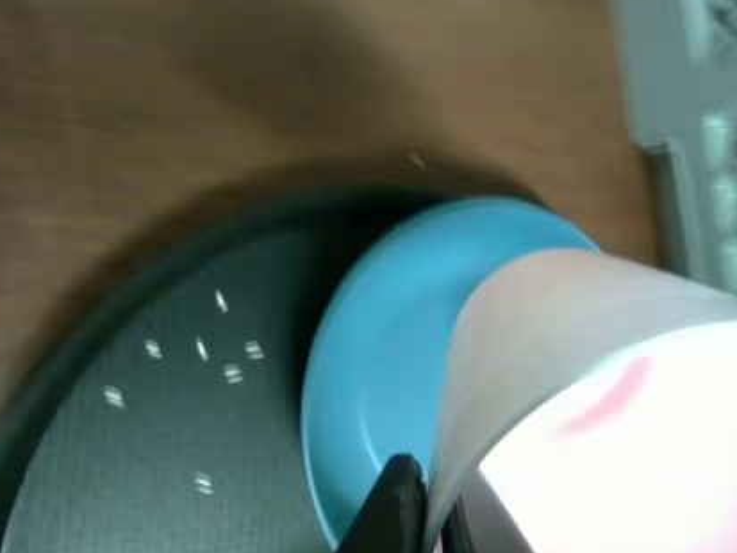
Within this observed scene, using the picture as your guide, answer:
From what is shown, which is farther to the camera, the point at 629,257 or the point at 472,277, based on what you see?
the point at 629,257

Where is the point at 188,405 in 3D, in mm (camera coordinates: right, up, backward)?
(-79, -57, -266)

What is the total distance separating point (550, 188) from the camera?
0.359 metres

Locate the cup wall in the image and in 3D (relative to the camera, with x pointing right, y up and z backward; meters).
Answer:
(714, 439), at (0.068, -0.032, -0.107)

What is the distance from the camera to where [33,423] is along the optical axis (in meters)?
0.239

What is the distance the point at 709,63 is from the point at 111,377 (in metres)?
0.368

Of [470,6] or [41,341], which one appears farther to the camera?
[470,6]

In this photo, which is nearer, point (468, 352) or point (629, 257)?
point (468, 352)

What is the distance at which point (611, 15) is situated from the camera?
39.5 centimetres

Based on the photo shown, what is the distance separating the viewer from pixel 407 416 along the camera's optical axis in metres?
0.303

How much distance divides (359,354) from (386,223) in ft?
0.233

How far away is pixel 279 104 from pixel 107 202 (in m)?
0.093

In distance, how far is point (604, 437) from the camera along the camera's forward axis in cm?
12.8

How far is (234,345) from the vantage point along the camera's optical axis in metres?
0.276

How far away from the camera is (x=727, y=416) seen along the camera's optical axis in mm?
105

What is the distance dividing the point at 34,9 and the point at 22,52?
2.0 cm

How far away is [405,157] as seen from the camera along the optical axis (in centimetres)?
32.2

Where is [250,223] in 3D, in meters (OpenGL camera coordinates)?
(-0.054, 0.024, -0.278)
